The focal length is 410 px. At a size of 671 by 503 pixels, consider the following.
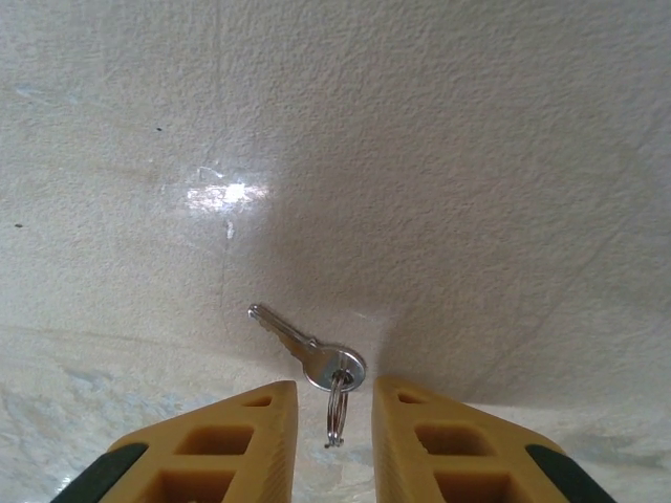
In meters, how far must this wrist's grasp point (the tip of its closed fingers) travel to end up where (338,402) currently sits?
0.003

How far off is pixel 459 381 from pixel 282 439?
0.131 feet

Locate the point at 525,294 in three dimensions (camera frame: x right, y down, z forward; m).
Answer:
(0.033, 0.008, 0.071)

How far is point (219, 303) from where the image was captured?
8.9 centimetres

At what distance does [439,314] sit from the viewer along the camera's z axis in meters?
0.078

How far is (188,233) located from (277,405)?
37mm

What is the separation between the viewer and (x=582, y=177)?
57 mm

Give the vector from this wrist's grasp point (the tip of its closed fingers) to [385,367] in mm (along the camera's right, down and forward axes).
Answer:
(11, -8, -3)

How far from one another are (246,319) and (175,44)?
55 mm

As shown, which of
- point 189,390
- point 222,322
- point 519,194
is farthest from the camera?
point 189,390

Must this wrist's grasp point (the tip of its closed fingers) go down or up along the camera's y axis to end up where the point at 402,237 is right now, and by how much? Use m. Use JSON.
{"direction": "up", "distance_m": 0.036}

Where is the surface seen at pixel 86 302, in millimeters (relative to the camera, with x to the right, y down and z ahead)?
(-60, 13, 99)

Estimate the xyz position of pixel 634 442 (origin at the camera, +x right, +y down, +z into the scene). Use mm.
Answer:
(65, 42, 89)

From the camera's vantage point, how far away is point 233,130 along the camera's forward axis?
64mm

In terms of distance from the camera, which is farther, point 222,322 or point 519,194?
point 222,322

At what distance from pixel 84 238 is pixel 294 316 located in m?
0.047

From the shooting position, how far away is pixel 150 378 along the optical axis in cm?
11.4

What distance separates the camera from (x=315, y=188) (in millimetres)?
67

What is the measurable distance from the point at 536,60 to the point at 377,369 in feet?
0.218

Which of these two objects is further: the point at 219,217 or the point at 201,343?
the point at 201,343

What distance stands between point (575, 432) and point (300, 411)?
0.212ft

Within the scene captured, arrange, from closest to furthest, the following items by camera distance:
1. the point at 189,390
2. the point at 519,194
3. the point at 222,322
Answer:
the point at 519,194 < the point at 222,322 < the point at 189,390

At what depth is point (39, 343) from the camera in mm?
115

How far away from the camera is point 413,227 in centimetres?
6.8

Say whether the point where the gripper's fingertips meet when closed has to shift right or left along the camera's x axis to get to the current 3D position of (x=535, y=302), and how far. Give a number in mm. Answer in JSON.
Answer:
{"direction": "right", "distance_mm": 35}

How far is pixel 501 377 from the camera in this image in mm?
85

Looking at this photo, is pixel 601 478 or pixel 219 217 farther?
pixel 601 478
